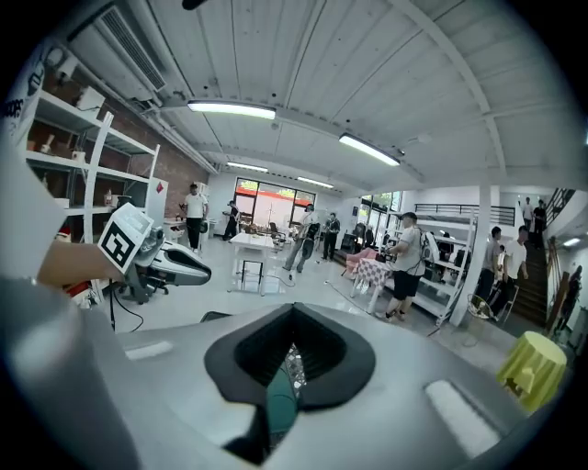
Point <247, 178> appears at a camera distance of 4.7 m.
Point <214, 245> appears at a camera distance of 3.8 m.
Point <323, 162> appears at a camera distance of 3.3 m.
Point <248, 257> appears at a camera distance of 2.0 m.
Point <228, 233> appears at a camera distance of 4.6 m.
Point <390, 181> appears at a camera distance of 3.3 m.
